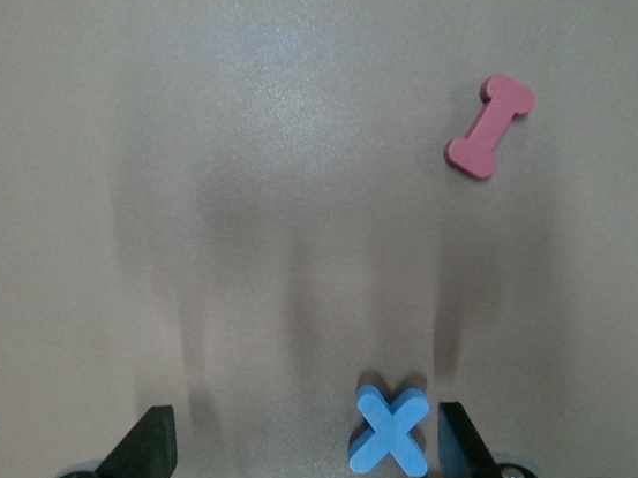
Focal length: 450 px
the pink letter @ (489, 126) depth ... 14.3cm
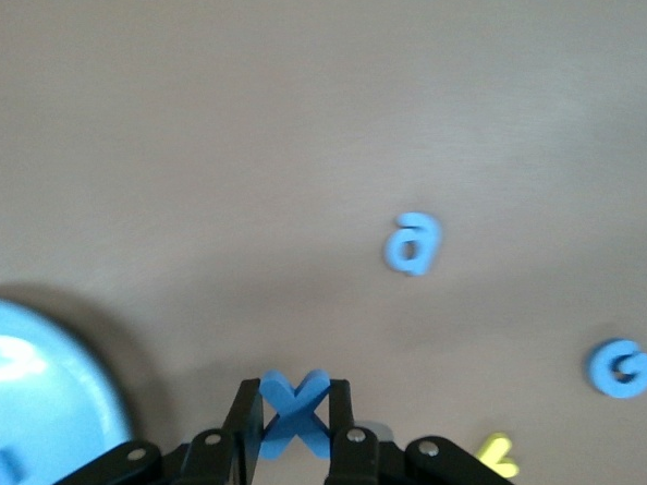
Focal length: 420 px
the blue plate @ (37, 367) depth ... 24.4cm
